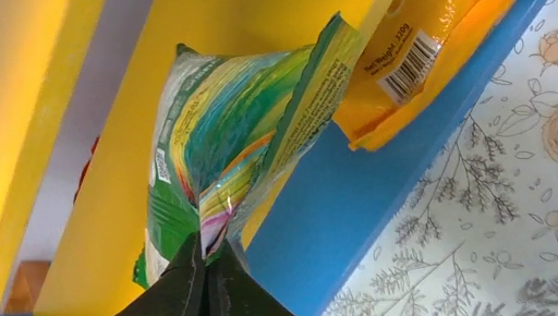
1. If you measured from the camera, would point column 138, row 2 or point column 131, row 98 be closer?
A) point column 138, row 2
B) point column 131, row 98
B)
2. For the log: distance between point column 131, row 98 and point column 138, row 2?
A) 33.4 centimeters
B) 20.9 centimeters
B)
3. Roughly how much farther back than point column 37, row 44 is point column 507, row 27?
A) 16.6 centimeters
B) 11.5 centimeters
A)
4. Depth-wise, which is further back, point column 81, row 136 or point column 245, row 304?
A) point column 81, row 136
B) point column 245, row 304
A)
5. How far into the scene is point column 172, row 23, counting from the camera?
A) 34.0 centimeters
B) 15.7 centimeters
A)
